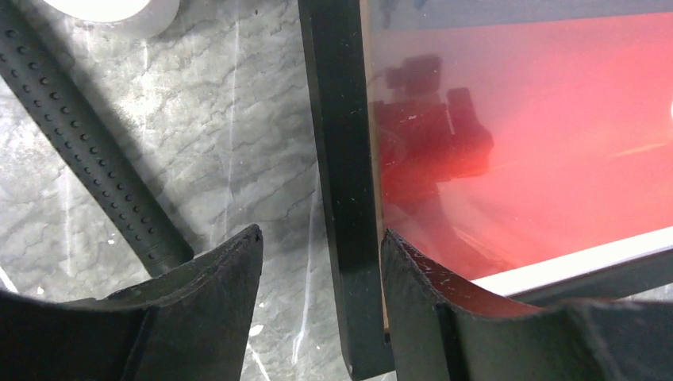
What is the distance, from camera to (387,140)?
0.161 m

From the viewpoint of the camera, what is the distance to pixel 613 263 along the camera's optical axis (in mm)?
224

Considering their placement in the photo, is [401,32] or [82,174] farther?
[401,32]

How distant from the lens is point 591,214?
0.209 m

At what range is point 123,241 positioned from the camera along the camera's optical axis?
15.0 centimetres

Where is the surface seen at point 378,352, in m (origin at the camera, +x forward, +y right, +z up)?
(0.186, 0.024, -0.087)

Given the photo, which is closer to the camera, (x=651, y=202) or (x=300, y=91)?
(x=300, y=91)

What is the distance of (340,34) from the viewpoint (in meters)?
0.132

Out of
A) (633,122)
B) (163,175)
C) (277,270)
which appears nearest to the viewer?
(163,175)

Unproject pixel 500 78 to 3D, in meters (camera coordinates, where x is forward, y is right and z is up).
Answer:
(0.167, 0.081, 0.056)

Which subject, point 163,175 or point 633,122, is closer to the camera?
point 163,175

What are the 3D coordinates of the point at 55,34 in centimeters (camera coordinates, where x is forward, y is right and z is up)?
(12.4, -10.2, 5.8)

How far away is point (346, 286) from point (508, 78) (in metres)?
0.129

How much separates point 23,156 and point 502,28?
8.34 inches

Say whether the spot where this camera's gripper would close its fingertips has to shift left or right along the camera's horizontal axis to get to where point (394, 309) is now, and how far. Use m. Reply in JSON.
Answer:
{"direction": "right", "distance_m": 0.026}

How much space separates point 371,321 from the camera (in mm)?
178

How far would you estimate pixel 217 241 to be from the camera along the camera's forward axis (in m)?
0.161

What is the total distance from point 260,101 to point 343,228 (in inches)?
2.62

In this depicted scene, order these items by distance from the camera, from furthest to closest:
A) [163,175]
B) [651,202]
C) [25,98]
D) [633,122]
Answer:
1. [651,202]
2. [633,122]
3. [163,175]
4. [25,98]

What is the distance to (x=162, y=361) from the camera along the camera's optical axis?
0.064 metres

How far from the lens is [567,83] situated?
177mm

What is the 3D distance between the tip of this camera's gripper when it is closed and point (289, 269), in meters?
0.037

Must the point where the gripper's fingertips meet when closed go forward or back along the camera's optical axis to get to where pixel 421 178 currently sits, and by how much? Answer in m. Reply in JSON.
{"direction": "forward", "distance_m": 0.022}

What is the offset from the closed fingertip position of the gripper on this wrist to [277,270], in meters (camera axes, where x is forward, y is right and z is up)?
(0.024, -0.023, -0.022)

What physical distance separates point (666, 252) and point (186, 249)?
30.3cm

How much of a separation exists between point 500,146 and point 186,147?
153 millimetres

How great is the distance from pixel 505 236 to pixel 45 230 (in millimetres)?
226
